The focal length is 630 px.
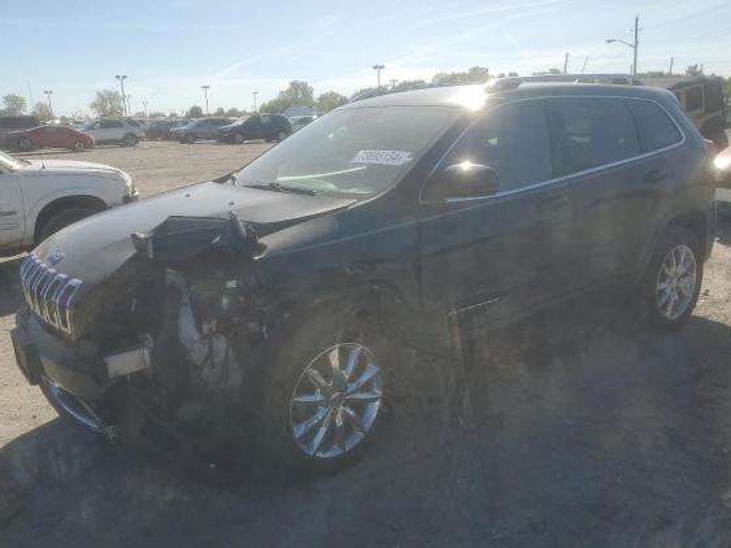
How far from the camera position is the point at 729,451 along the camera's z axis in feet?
10.7

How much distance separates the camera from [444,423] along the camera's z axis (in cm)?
361

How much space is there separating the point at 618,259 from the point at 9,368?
4397 mm

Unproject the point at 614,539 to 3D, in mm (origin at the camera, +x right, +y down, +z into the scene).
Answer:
(1046, 1114, 2630)

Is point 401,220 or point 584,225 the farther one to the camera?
point 584,225

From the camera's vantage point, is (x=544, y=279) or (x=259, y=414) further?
(x=544, y=279)

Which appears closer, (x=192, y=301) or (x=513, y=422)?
(x=192, y=301)

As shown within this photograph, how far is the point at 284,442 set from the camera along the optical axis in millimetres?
2855

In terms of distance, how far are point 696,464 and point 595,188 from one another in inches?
70.7

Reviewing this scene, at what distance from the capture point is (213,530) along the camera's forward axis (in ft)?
9.20

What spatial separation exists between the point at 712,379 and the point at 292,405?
2.86m

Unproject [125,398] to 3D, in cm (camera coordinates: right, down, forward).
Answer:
(-105, 54, 279)

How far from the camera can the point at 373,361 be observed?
3.19 m

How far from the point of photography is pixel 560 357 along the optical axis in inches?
177

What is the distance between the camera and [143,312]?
9.13 feet

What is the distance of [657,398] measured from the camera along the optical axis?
388 centimetres

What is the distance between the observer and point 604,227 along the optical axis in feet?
13.8

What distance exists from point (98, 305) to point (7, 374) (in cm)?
226

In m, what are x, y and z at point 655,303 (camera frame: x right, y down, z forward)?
(2.17, 0.22, 4.72)

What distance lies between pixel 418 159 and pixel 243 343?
1387mm

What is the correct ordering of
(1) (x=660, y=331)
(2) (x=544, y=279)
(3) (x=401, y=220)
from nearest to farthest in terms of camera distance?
(3) (x=401, y=220)
(2) (x=544, y=279)
(1) (x=660, y=331)

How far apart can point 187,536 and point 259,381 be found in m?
0.76

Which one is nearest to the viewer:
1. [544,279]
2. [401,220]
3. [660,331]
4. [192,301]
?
[192,301]
